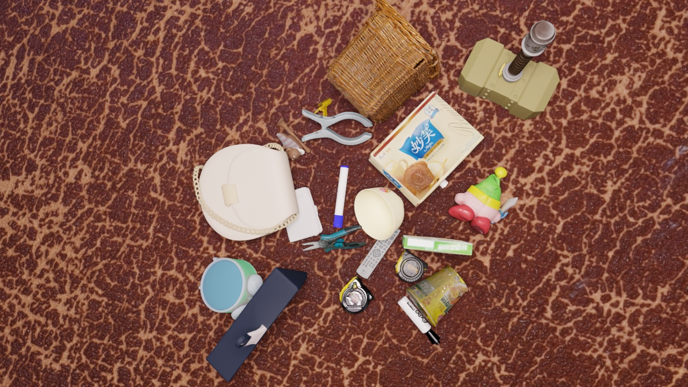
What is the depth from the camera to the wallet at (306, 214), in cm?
113.9
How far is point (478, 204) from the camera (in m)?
1.016
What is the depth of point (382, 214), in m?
1.052
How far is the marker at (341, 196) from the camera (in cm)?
113.3
